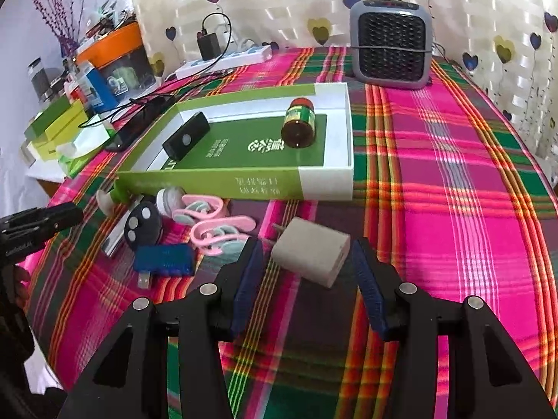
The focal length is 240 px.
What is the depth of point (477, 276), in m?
0.120
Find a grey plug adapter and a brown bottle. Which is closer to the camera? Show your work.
Grey plug adapter: pixel (311, 253), depth ≈ 13.3 cm
Brown bottle: pixel (300, 126), depth ≈ 21.0 cm
Depths: 13.3 < 21.0
Closer: grey plug adapter
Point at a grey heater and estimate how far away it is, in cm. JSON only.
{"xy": [392, 45], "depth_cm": 26.3}
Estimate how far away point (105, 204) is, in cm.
18.2
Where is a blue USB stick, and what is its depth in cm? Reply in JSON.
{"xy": [165, 260], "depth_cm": 14.2}
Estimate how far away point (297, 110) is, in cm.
22.0
